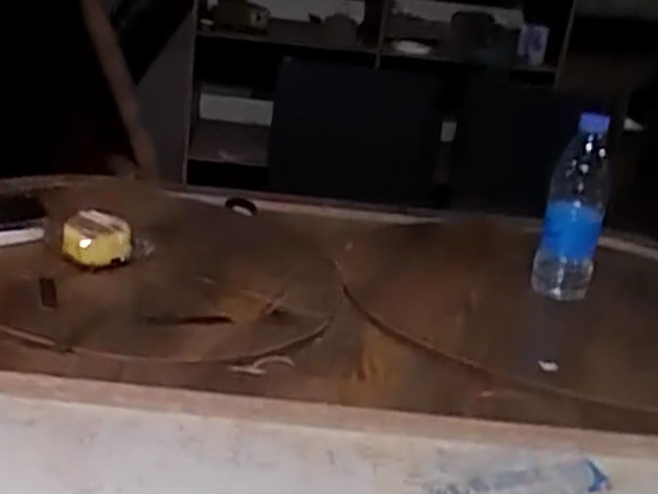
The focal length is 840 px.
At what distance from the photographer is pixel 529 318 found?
90.2 cm

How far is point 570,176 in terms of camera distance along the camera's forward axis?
913 millimetres

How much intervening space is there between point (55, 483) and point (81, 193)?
0.50 m

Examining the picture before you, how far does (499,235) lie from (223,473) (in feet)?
1.79

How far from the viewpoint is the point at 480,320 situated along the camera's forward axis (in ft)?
2.92

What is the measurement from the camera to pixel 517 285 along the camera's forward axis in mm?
939

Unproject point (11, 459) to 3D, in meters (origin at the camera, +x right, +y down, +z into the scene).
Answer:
(-0.249, 0.167, 0.648)

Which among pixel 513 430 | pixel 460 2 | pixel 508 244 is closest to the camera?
pixel 513 430

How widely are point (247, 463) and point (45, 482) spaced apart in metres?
0.16

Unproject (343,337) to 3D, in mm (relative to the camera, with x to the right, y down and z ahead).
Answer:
(15, 91, 847)

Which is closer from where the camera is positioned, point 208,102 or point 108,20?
point 108,20

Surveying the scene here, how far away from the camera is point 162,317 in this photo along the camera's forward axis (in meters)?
0.84

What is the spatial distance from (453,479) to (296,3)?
5.569 feet

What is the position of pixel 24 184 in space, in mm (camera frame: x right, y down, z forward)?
(-397, -81, 1075)

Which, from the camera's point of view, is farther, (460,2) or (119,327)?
(460,2)

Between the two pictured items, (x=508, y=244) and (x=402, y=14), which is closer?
(x=508, y=244)

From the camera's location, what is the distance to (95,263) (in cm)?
88.6

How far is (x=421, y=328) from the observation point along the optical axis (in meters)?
0.88

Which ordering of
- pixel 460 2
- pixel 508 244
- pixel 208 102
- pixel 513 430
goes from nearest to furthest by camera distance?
1. pixel 513 430
2. pixel 508 244
3. pixel 460 2
4. pixel 208 102

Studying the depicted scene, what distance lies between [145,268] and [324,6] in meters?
1.39

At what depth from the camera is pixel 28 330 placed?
2.510 feet

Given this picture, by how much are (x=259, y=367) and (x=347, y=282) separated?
0.20 metres

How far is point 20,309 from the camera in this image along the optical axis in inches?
31.24
